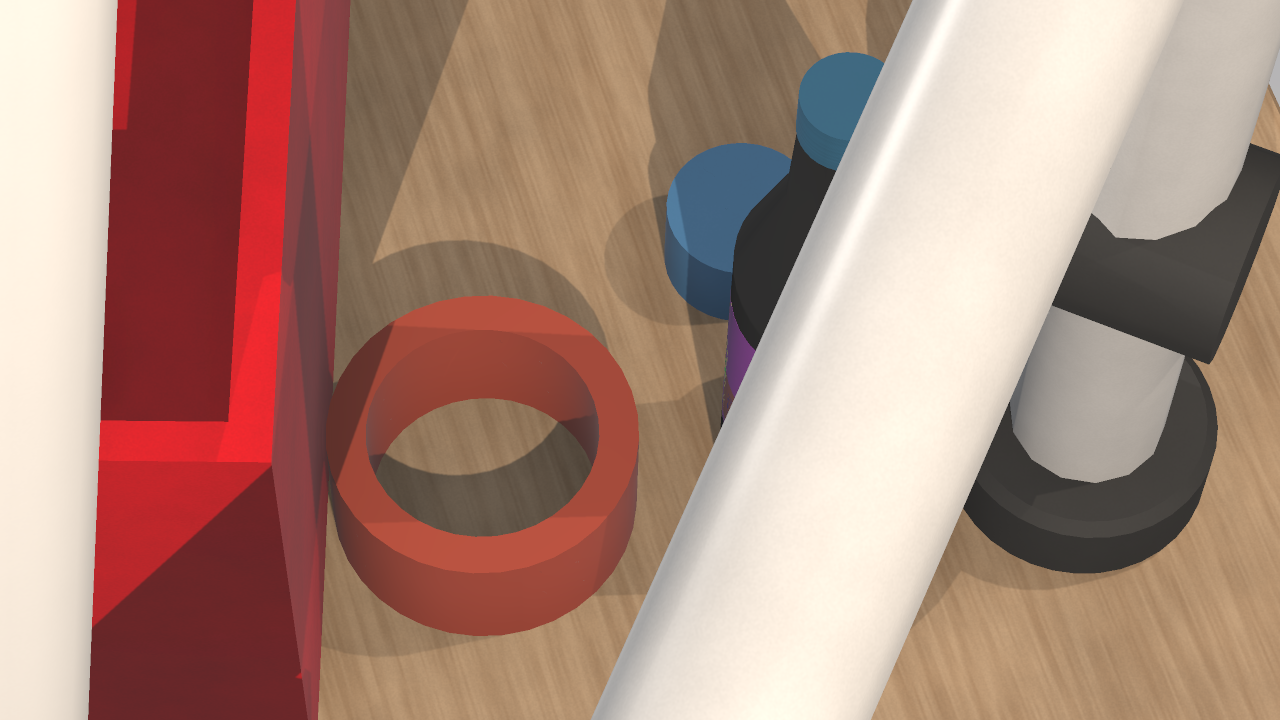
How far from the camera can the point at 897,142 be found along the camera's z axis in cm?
78.2

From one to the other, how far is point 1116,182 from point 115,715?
0.355 metres

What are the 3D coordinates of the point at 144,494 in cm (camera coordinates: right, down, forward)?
(-13.8, 3.7, 108.6)

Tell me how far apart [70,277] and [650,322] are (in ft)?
2.244

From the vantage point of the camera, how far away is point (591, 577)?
1281mm

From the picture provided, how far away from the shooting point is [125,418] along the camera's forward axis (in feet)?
4.326

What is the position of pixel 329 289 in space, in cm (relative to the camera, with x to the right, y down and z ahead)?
(-10.4, -2.4, 130.6)

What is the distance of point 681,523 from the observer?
0.784 m

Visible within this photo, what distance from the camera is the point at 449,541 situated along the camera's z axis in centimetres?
124.9

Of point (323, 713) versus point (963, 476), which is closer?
point (963, 476)

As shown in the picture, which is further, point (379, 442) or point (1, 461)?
point (379, 442)

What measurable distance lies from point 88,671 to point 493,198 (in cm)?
59.7

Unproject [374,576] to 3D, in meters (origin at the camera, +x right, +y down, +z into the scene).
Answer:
(-0.087, 0.071, 1.279)

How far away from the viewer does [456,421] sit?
1324 millimetres

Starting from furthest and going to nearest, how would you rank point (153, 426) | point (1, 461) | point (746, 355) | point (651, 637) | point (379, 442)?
1. point (379, 442)
2. point (746, 355)
3. point (153, 426)
4. point (651, 637)
5. point (1, 461)

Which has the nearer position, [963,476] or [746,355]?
[963,476]

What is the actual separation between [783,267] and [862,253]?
0.394 metres

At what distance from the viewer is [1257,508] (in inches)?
51.70

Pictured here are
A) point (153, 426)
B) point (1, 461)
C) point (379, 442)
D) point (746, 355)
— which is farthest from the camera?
point (379, 442)

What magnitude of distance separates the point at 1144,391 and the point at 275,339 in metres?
0.296

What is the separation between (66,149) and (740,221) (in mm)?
698

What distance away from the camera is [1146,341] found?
47.09 inches

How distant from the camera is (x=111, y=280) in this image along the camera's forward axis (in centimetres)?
134.4
